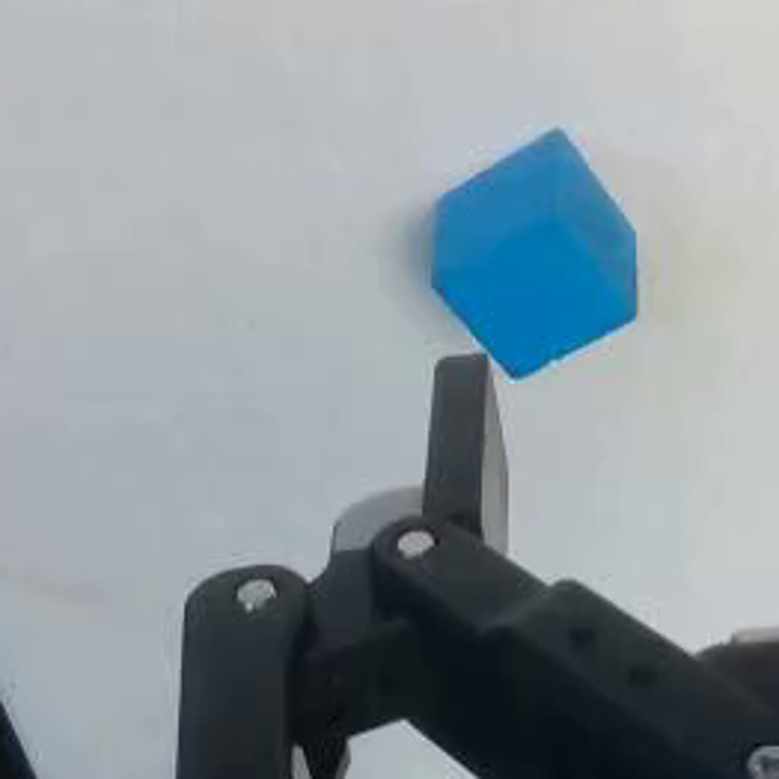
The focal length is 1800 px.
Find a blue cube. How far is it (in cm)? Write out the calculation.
Position in the image: (533, 263)
Endpoints: (482, 174), (585, 342)
Size in the image = sqrt((585 - 482)**2 + (342 - 174)**2) = 197 px
Real size ~ 6.6 cm
Depth = focal length * real size / size in the image = 1800 * 6.6 / 197 = 60.3 cm
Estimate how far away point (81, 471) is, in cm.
70.8
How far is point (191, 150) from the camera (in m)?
0.60
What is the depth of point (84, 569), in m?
0.75
